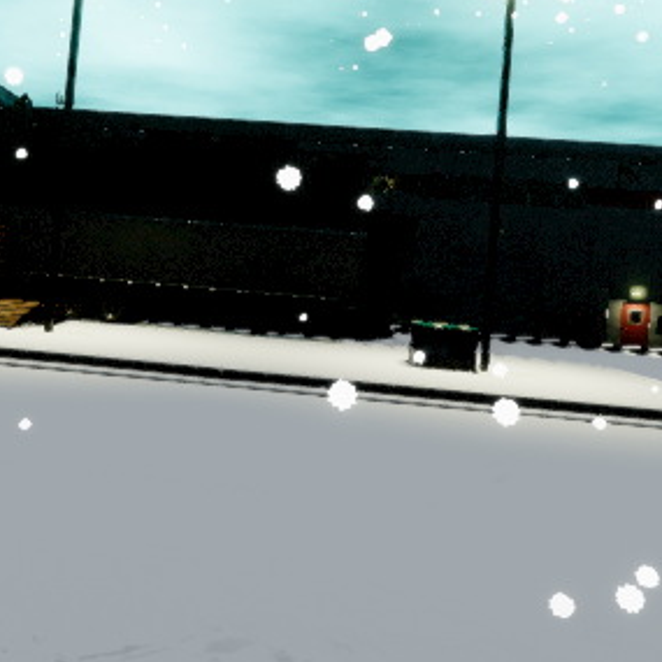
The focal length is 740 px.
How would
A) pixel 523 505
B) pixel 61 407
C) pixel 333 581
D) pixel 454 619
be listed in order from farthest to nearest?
pixel 61 407
pixel 523 505
pixel 333 581
pixel 454 619

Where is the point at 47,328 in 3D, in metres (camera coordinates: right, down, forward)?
(-7.10, -0.08, 17.95)

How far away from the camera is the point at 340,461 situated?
8248 millimetres

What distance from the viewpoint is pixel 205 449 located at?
8.08 meters

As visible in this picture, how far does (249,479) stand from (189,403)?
4194mm

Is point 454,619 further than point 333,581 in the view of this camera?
No

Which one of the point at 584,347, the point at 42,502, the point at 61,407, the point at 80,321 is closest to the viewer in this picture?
the point at 42,502

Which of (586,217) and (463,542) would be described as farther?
(586,217)

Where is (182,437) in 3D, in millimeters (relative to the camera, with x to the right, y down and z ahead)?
(-1744, 1205, 8578)

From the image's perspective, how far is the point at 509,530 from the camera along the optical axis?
6.42m

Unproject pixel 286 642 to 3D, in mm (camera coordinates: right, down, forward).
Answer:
(-248, 1567, 3955)

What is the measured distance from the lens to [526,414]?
43.5ft

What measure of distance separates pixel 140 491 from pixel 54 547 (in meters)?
1.45

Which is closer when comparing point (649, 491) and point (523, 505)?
point (523, 505)

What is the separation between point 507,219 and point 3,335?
3157cm

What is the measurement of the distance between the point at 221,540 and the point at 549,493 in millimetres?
3819

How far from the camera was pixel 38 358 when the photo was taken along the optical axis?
13457 mm

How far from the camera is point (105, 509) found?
5.69 meters

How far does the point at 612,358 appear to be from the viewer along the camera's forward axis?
109ft

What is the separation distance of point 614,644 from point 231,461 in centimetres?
417

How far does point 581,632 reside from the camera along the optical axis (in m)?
4.55

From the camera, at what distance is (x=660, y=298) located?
42.1 meters

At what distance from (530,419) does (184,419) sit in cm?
607
